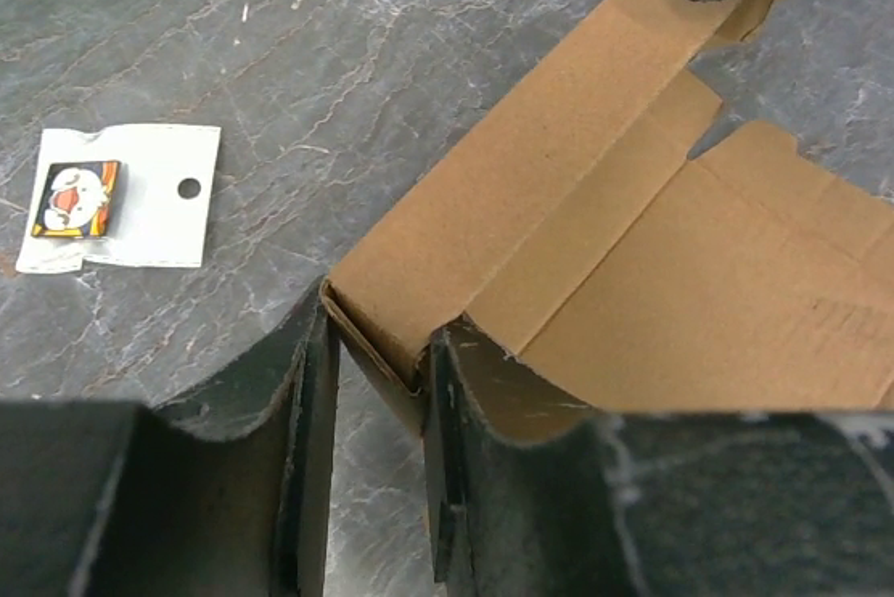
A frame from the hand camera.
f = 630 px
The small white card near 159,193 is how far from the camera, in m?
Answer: 0.208 m
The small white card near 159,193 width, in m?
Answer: 0.062 m
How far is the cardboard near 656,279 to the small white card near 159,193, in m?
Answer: 0.160 m
